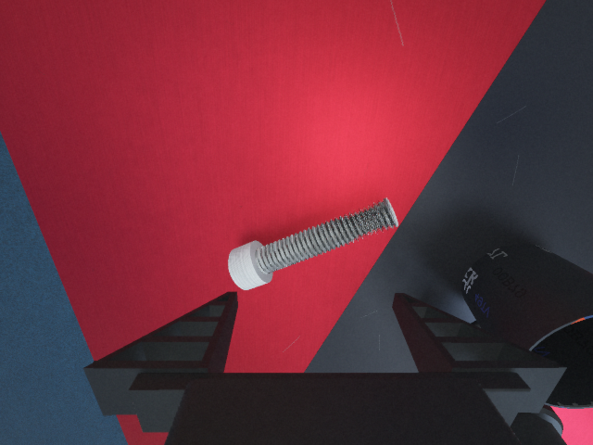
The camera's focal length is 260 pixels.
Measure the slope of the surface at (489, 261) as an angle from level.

85°

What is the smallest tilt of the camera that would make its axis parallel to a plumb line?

25°

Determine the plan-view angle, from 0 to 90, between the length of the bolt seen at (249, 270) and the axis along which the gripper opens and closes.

27°

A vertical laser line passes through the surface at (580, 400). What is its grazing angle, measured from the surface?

1°

